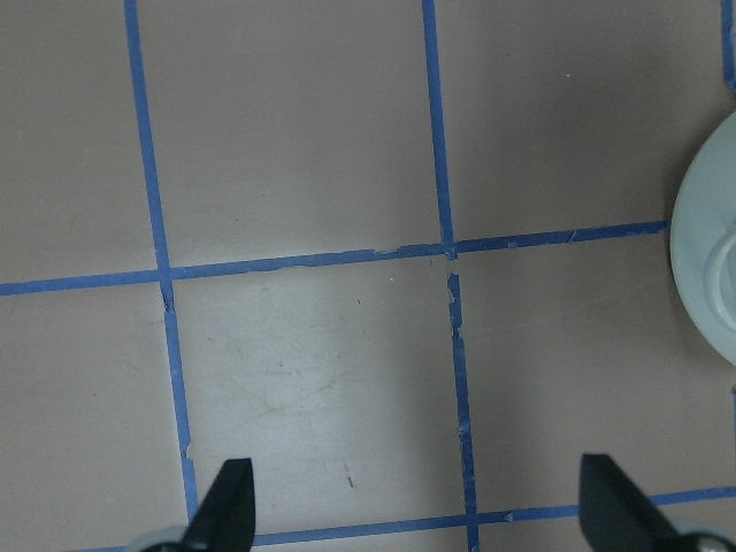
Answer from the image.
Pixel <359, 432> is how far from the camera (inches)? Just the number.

18.1

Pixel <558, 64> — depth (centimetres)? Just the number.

43.8

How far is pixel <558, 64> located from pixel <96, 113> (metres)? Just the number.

0.382

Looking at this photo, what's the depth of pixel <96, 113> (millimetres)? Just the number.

437

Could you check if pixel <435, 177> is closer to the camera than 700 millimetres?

Yes

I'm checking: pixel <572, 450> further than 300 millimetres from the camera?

Yes

